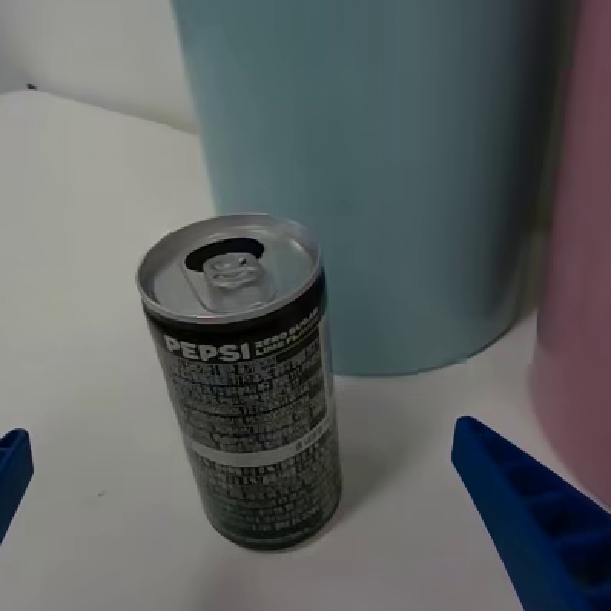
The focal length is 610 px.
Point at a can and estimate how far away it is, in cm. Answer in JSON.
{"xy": [246, 381], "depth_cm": 15.8}
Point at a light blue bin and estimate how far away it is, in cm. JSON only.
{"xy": [369, 51], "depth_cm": 18.5}
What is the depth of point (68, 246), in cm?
40.5
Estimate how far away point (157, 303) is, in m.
0.16
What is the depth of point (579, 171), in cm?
17.3
